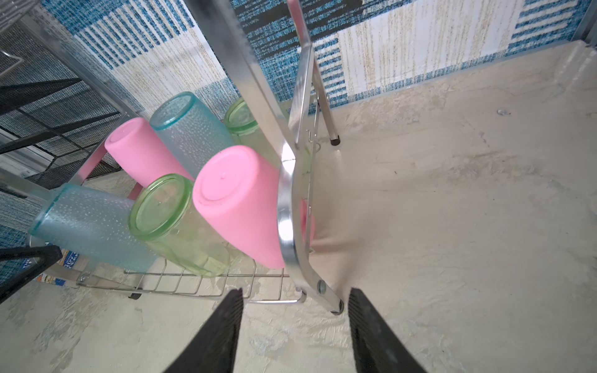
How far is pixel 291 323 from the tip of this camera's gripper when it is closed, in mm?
165

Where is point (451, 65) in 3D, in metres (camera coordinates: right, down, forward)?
(0.271, -0.193, 0.363)

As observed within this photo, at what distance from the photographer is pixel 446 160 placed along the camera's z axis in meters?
0.269

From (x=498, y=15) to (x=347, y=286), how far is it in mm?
423

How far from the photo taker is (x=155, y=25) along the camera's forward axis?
0.343 m

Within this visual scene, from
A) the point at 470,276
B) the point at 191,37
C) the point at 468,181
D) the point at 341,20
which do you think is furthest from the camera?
the point at 191,37

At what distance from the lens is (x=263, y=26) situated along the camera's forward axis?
337 millimetres

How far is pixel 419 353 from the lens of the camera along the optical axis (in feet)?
0.603

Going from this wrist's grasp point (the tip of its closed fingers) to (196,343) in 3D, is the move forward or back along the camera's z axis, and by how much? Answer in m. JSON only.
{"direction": "back", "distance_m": 0.030}

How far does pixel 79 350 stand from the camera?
310 mm

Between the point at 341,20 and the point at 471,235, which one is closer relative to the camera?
the point at 471,235

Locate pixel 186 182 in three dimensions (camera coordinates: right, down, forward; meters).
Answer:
(-0.100, -0.001, 0.192)

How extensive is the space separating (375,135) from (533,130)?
178 millimetres

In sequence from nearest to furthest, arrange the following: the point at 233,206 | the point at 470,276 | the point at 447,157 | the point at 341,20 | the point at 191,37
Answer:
1. the point at 233,206
2. the point at 470,276
3. the point at 447,157
4. the point at 341,20
5. the point at 191,37

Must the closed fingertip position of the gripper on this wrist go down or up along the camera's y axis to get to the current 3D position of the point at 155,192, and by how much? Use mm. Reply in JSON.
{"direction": "up", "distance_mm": 43}

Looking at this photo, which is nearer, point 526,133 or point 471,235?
point 471,235

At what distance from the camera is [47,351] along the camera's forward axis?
1.085ft

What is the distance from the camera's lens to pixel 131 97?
44.4 cm

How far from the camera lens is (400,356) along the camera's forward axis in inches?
2.35

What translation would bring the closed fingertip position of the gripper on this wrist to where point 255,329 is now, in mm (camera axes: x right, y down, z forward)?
(-45, 105, 146)

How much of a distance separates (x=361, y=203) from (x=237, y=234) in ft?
0.585

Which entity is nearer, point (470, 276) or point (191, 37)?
point (470, 276)

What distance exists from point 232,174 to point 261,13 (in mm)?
296

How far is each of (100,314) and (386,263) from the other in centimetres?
43.7

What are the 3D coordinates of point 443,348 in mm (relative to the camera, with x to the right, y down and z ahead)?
(128, 132, 180)

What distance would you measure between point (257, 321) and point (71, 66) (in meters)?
0.495

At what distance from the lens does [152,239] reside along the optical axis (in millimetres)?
176
